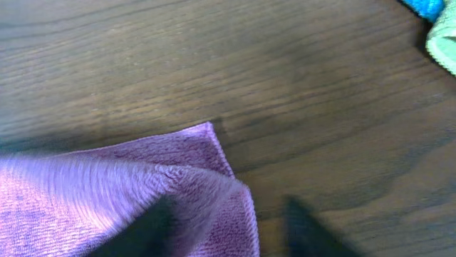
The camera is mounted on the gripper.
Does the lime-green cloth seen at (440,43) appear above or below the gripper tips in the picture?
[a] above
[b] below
[a] above

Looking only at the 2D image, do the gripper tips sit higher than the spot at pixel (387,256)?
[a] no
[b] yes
[b] yes

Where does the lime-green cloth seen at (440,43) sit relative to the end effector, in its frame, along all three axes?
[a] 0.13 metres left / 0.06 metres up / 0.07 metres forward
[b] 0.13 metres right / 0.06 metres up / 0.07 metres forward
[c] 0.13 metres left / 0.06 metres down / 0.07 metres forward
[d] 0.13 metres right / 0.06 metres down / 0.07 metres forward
[b] 0.13 metres right / 0.06 metres up / 0.07 metres forward

